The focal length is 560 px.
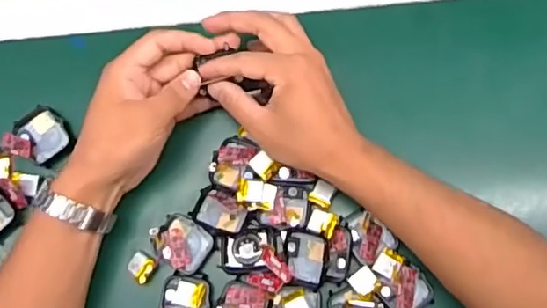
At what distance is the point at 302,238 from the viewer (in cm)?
43.9

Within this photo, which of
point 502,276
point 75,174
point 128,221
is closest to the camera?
point 502,276

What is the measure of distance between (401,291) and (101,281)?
0.23 m

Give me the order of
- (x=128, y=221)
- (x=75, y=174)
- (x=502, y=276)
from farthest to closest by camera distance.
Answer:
1. (x=128, y=221)
2. (x=75, y=174)
3. (x=502, y=276)

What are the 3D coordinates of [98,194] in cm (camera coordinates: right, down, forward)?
(-12.5, 2.9, 41.9)

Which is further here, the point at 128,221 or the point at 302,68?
the point at 128,221

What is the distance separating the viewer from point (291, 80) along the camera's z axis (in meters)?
0.39

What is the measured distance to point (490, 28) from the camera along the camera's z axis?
0.47m

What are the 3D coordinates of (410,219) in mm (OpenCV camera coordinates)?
(97, 47, 391)

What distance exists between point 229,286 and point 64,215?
13.2cm

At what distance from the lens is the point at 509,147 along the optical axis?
18.03 inches

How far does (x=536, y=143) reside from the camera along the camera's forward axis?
1.495 ft

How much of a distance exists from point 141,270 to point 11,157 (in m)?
0.14

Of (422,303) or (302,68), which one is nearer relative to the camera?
(302,68)

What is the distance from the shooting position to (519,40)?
471mm

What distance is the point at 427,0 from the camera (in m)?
0.48

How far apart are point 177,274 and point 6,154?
17.1 centimetres

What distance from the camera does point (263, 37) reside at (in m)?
0.42

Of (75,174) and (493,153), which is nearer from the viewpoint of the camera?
(75,174)

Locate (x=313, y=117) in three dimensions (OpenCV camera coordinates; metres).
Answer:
(0.029, -0.026, 0.395)

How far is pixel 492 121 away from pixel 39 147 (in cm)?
37.8

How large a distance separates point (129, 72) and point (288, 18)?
0.407 ft

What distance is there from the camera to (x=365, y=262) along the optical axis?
433 millimetres
